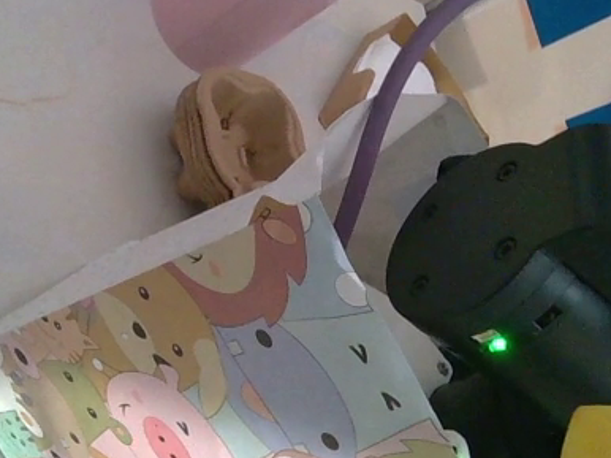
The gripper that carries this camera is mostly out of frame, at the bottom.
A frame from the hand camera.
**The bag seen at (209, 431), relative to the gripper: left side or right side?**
Left.

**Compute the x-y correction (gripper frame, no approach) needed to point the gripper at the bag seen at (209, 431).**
13 mm to the left, 91 mm down.

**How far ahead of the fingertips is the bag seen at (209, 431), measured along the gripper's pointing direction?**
92 mm.

